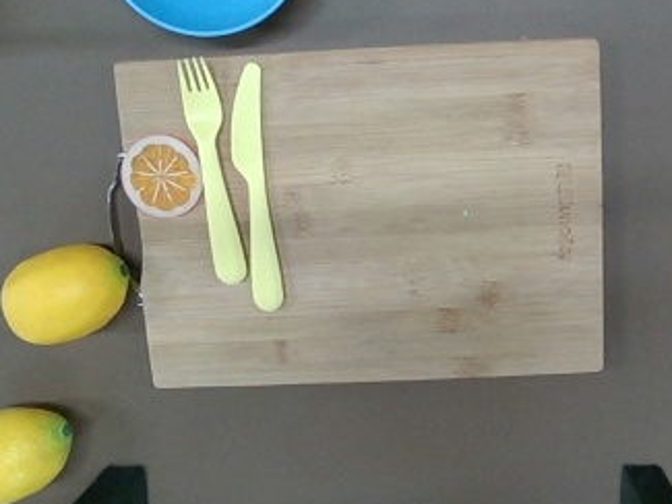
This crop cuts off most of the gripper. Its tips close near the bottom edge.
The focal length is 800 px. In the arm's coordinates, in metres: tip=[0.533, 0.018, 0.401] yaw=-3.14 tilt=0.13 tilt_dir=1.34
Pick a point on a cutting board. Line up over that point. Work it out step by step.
Cutting board: at (437, 170)
Where the gripper would land: (439, 147)
Gap right in the image ~ -0.001 m
Gap up in the image ~ -0.015 m
Image right, in the arm's axes = (cos(yaw), sin(yaw)) = (cos(-3.14), sin(-3.14)) = (-1.000, -0.002)
Image up, in the arm's axes = (-sin(yaw), cos(yaw)) = (0.002, -1.000)
Move = gap right * image right + gap up * image up = -0.001 * (-1.000, -0.002) + (-0.015) * (0.002, -1.000) = (0.001, 0.015) m
New position = tip + move = (0.533, 0.018) + (0.001, 0.015) = (0.534, 0.033) m
Length of the move = sqrt(0.001**2 + 0.015**2) = 0.015 m
Lined up to begin with (within 0.02 m)? 0.015 < 0.02, so yes
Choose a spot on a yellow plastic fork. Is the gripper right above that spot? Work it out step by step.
Yellow plastic fork: at (203, 108)
Where the gripper would land: (439, 147)
Gap right in the image ~ -0.159 m
Gap up in the image ~ 0.030 m
Image right, in the arm's axes = (cos(yaw), sin(yaw)) = (cos(-3.14), sin(-3.14)) = (-1.000, -0.002)
Image up, in the arm's axes = (-sin(yaw), cos(yaw)) = (0.002, -1.000)
Move = gap right * image right + gap up * image up = -0.159 * (-1.000, -0.002) + 0.030 * (0.002, -1.000) = (0.159, -0.030) m
New position = tip + move = (0.533, 0.018) + (0.159, -0.030) = (0.692, -0.012) m
Length of the move = sqrt(0.159**2 + (-0.030)**2) = 0.162 m
Lined up (within 0.02 m)? 0.162 >= 0.02, so no
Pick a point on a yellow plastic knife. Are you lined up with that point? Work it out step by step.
Yellow plastic knife: at (249, 135)
Where the gripper would land: (439, 147)
Gap right in the image ~ -0.129 m
Gap up in the image ~ 0.011 m
Image right, in the arm's axes = (cos(yaw), sin(yaw)) = (cos(-3.14), sin(-3.14)) = (-1.000, -0.002)
Image up, in the arm's axes = (-sin(yaw), cos(yaw)) = (0.002, -1.000)
Move = gap right * image right + gap up * image up = -0.129 * (-1.000, -0.002) + 0.011 * (0.002, -1.000) = (0.129, -0.011) m
New position = tip + move = (0.533, 0.018) + (0.129, -0.011) = (0.662, 0.007) m
Length of the move = sqrt(0.129**2 + (-0.011)**2) = 0.129 m
Lined up (within 0.02 m)? 0.129 >= 0.02, so no
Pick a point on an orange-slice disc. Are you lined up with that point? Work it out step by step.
Orange-slice disc: at (162, 170)
Where the gripper would land: (439, 147)
Gap right in the image ~ -0.191 m
Gap up in the image ~ -0.012 m
Image right, in the arm's axes = (cos(yaw), sin(yaw)) = (cos(-3.14), sin(-3.14)) = (-1.000, -0.002)
Image up, in the arm's axes = (-sin(yaw), cos(yaw)) = (0.002, -1.000)
Move = gap right * image right + gap up * image up = -0.191 * (-1.000, -0.002) + (-0.012) * (0.002, -1.000) = (0.191, 0.012) m
New position = tip + move = (0.533, 0.018) + (0.191, 0.012) = (0.724, 0.030) m
Length of the move = sqrt(0.191**2 + 0.012**2) = 0.191 m
Lined up (within 0.02 m)? 0.191 >= 0.02, so no
